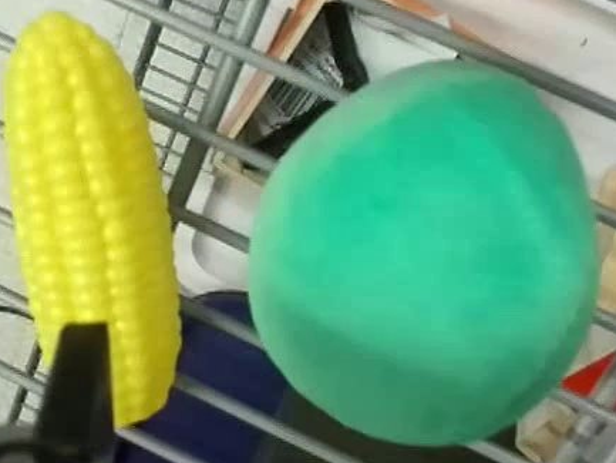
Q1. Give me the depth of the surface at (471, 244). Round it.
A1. 8 inches

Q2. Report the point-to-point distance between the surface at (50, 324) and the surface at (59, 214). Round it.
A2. 1 inch

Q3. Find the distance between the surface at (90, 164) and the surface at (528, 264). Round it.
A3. 3 inches

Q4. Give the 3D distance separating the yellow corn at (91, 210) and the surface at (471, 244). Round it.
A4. 3 inches

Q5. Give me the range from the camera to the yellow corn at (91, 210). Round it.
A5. 8 inches

